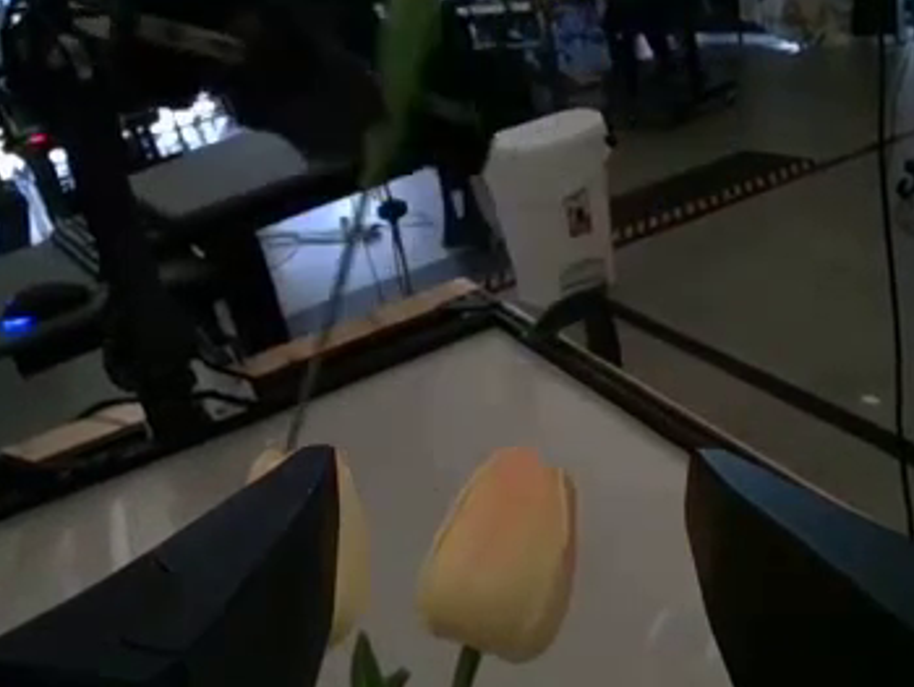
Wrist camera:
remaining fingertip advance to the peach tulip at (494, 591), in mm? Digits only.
54
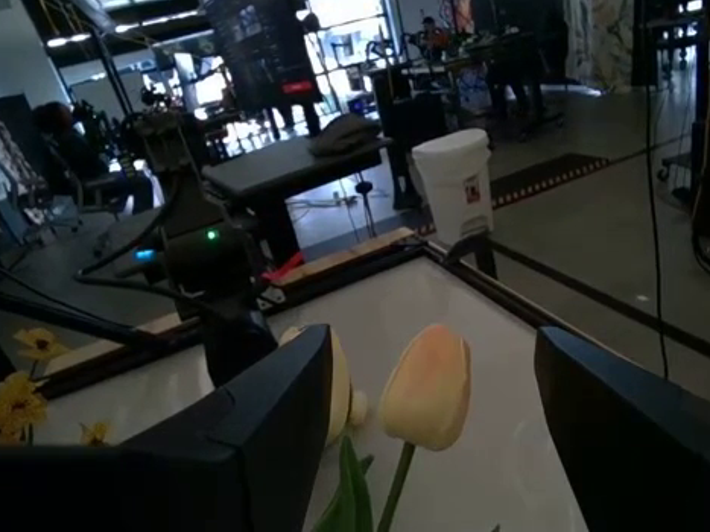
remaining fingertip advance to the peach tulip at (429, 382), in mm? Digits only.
61
